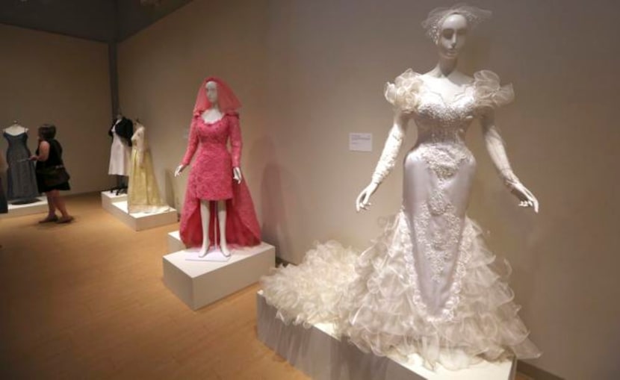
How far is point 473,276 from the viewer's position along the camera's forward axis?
1.54 metres

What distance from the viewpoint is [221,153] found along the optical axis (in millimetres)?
2715

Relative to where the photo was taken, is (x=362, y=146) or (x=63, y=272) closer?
(x=362, y=146)

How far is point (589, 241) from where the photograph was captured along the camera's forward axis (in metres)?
1.64

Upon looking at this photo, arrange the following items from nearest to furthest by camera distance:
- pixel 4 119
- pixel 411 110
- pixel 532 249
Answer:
pixel 411 110, pixel 532 249, pixel 4 119

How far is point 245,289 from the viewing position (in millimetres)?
2859

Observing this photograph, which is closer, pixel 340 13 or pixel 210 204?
pixel 340 13

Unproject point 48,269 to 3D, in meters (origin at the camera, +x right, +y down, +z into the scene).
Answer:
(-2.46, 0.75, 3.16)

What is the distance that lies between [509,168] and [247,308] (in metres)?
2.00

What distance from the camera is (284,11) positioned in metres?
2.87

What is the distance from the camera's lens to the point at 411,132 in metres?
2.21

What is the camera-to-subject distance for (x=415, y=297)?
61.2 inches

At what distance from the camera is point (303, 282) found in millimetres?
2082

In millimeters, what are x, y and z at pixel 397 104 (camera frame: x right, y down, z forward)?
(402, -397, 1554)

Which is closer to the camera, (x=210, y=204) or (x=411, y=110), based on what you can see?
(x=411, y=110)

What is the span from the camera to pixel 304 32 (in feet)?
9.01

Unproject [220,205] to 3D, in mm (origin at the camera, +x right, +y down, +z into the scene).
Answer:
(-749, 132, 2824)

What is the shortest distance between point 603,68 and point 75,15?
291 inches

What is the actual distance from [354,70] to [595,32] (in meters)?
1.34

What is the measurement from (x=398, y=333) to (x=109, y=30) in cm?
727

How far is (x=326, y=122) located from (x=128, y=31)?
517cm

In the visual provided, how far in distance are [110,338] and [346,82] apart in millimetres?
2385

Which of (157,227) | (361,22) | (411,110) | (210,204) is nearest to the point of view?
(411,110)
